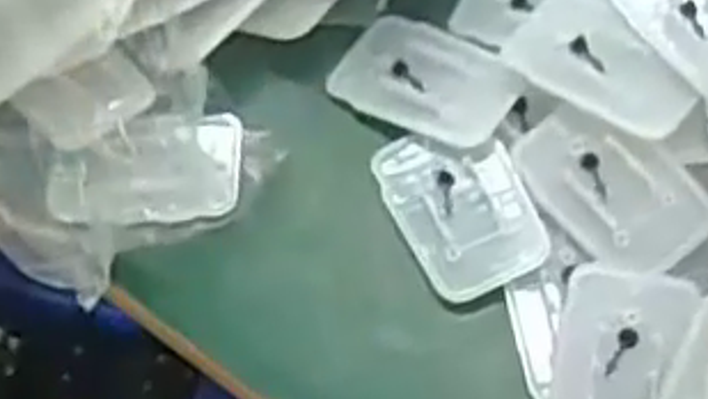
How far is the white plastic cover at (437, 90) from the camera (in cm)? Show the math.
Endpoints: (347, 51), (507, 115)
Physical size: about 6.5 cm
Size in pixels = sqrt((507 - 347)^2 + (115 - 51)^2) = 172 px
Focal length: about 1290 px
Depth = focal length * physical size / size in pixels = 1290 * 6.5 / 172 = 48.8 cm
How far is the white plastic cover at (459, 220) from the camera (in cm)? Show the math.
Endpoints: (405, 136), (487, 294)
Physical size: about 6.3 cm
Size in pixels = sqrt((487 - 405)^2 + (294 - 136)^2) = 178 px
Depth = focal length * physical size / size in pixels = 1290 * 6.3 / 178 = 45.7 cm
